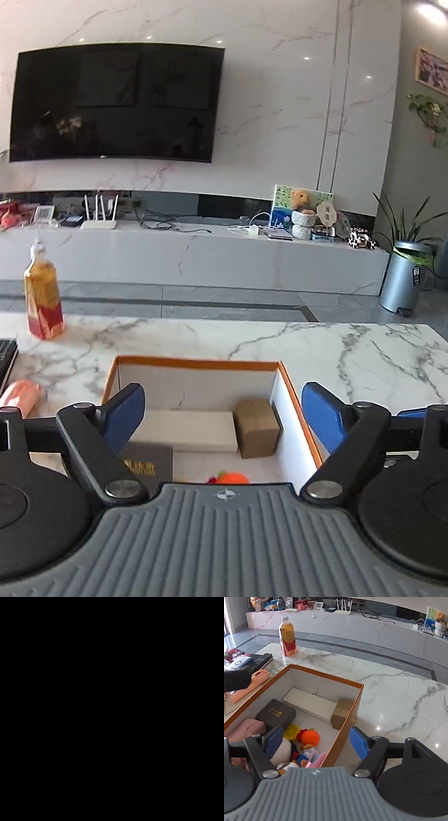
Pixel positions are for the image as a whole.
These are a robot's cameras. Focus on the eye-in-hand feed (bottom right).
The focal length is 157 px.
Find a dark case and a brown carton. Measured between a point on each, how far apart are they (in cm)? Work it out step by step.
Dark case: at (276, 712), depth ≈ 37.7 cm
Brown carton: at (341, 712), depth ≈ 36.8 cm
Offset in the image plane ≈ 15.8 cm
Depth offset = 37.7 - 36.8 = 0.9 cm
Straight-line distance = √(offset in the image plane² + depth offset²) = √(15.8² + 0.9²) = 15.8 cm
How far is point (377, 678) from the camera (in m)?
0.572
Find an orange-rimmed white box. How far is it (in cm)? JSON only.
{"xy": [358, 695], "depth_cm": 33.9}
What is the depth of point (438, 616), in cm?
120.2
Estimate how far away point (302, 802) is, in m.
0.042
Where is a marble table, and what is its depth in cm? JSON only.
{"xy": [413, 701], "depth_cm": 47.1}
